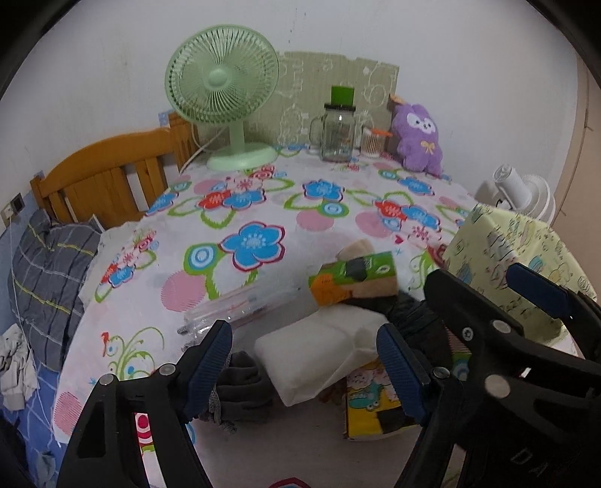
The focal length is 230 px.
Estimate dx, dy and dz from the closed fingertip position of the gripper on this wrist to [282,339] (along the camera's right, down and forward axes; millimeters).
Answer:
(-14, 20, 28)

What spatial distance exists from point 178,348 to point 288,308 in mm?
114

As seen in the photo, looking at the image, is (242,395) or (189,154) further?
(189,154)

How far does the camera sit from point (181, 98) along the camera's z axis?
30.7cm

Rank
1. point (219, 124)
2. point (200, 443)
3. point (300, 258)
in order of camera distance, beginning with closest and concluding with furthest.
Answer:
1. point (200, 443)
2. point (300, 258)
3. point (219, 124)

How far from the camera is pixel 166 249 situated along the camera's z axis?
27.3cm

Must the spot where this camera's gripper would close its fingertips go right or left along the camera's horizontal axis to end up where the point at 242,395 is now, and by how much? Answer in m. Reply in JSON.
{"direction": "left", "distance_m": 0.039}

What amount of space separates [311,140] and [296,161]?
0.489 ft

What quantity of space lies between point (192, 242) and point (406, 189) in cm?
40.4

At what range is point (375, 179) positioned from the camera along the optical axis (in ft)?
1.47

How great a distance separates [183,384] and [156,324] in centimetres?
16.8

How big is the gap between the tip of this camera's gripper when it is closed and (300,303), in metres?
0.09

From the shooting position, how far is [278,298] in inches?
8.35

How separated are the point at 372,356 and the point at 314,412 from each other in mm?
63

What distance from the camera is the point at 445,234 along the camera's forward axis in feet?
1.04

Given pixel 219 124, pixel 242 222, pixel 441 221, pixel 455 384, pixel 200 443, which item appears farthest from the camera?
pixel 219 124

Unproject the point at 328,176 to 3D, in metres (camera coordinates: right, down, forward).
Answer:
(0.051, -0.172, 0.441)

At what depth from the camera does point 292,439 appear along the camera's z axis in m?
0.13

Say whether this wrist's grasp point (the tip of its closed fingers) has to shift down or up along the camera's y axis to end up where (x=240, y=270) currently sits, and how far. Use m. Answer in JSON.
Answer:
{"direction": "up", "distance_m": 0.026}

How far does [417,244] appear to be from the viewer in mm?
296

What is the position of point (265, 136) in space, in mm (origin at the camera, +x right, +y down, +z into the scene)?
(-105, -356, 578)

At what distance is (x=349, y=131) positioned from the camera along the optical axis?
1.494 ft

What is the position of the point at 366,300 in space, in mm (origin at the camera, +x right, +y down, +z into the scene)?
(50, 30, 177)

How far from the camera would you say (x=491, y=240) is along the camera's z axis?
0.17m

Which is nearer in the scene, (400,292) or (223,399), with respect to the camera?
(223,399)

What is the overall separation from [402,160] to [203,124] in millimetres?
486

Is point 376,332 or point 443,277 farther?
point 376,332
